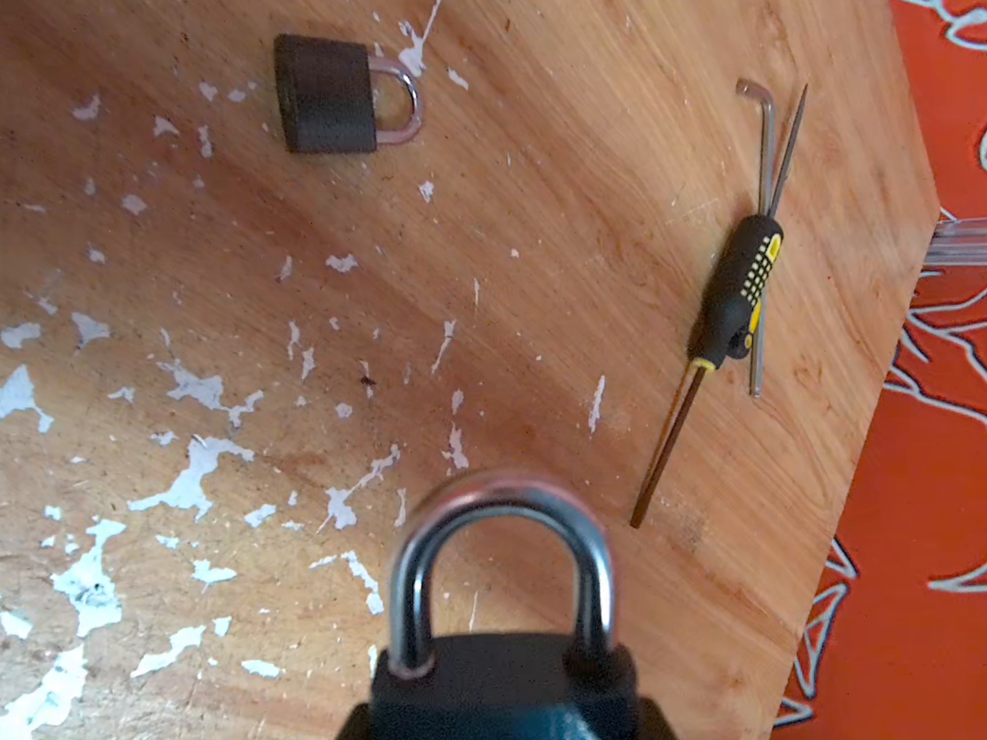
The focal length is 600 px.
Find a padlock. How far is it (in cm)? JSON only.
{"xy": [504, 716], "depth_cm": 7.7}
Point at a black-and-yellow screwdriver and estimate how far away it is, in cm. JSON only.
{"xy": [728, 317], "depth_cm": 35.5}
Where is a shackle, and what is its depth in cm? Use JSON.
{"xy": [480, 494], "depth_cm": 7.9}
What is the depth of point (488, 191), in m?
0.252
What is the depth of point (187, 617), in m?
0.196
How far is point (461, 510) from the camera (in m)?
0.079
